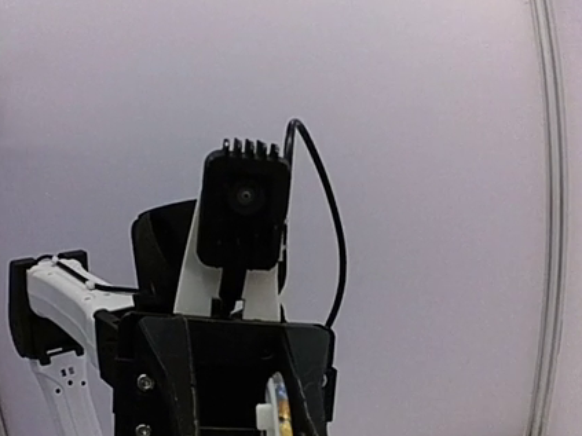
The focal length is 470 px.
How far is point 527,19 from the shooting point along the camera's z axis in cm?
77.6

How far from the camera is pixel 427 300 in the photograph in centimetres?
77.4

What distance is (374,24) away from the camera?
736 millimetres

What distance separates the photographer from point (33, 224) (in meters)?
0.683

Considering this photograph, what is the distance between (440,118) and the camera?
2.493 feet

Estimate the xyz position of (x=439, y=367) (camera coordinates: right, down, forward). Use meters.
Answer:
(0.266, 0.262, 0.784)

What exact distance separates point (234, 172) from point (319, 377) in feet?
0.278

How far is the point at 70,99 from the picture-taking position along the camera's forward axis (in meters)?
0.680

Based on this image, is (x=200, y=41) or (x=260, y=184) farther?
(x=200, y=41)

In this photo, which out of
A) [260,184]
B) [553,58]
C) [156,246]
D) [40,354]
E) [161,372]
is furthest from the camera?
[553,58]

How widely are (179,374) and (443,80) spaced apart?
733mm

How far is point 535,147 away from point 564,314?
313 mm

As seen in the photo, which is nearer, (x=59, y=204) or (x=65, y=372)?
(x=65, y=372)

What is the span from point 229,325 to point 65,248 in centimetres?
59.7

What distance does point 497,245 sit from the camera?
78.8 centimetres

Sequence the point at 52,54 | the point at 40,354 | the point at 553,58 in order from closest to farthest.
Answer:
the point at 40,354
the point at 52,54
the point at 553,58

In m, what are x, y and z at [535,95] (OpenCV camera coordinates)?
(0.456, -0.231, 0.786)

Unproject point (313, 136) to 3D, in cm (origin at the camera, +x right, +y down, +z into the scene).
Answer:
(3.5, -12.6, 73.3)

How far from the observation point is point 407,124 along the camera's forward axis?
0.752 meters

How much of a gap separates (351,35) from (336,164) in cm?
21.6

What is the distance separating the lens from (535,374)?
0.816 m

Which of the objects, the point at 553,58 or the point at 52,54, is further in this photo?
the point at 553,58

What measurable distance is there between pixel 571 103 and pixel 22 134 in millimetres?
939
